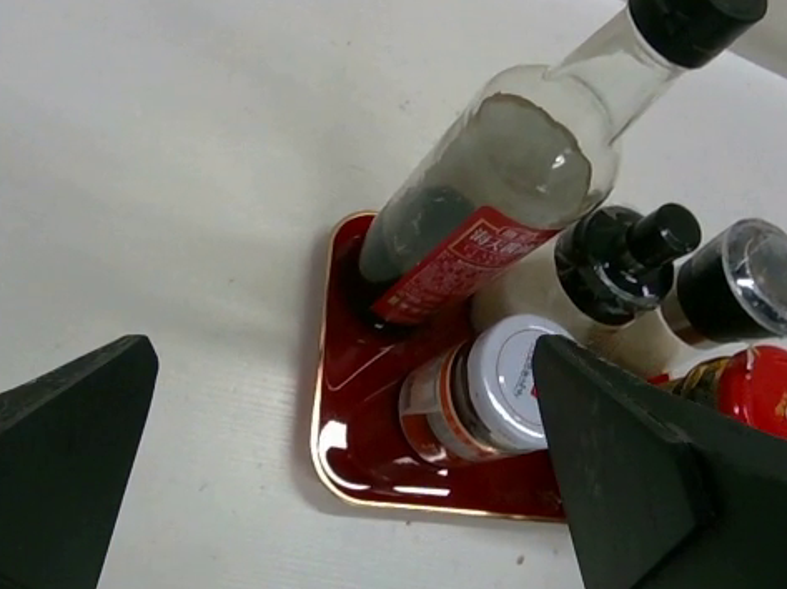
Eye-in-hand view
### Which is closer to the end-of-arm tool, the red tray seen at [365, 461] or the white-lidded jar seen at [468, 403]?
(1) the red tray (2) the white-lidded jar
(2)

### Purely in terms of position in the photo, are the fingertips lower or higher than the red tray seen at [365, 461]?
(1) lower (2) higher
(2)

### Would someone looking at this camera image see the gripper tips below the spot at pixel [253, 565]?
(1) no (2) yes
(1)

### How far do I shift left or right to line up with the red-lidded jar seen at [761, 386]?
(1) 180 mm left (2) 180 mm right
(2)

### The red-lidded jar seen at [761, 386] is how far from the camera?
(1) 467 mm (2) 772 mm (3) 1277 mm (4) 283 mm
(4)

